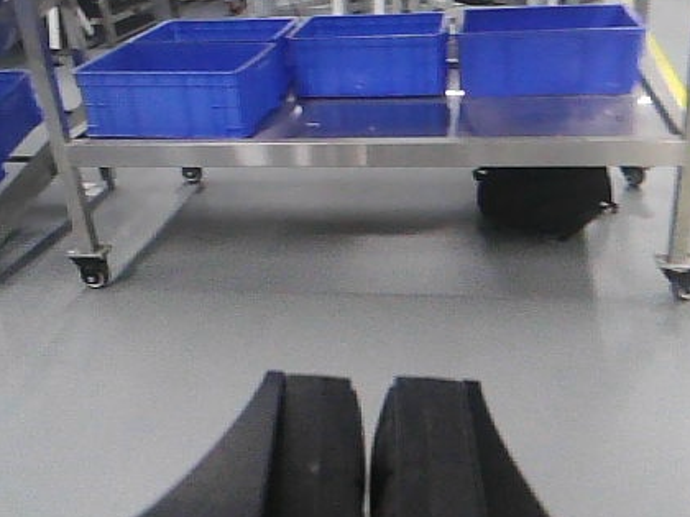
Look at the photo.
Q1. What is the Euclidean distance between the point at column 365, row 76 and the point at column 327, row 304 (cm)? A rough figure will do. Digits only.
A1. 63

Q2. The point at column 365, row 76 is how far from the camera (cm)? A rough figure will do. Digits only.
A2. 214

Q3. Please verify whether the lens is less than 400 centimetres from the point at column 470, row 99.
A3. Yes.

